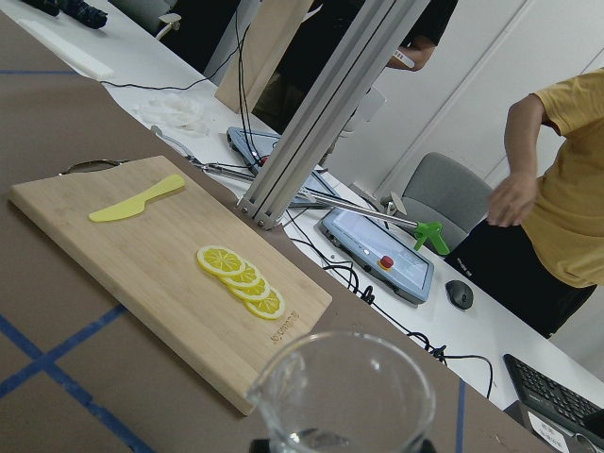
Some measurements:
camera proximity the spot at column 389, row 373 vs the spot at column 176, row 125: the spot at column 389, row 373
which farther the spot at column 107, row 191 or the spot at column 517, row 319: the spot at column 517, row 319
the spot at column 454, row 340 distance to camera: 97.2 centimeters
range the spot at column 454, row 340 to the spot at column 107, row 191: 78.7 centimeters
